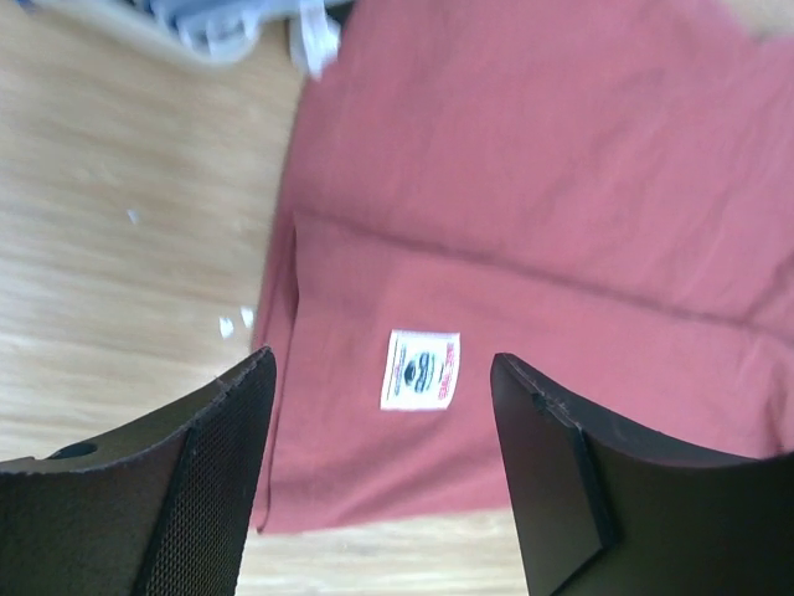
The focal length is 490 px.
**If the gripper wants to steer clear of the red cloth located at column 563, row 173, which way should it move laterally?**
Left.

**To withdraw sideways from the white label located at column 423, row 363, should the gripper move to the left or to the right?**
Left.

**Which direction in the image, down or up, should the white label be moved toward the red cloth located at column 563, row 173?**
Up.

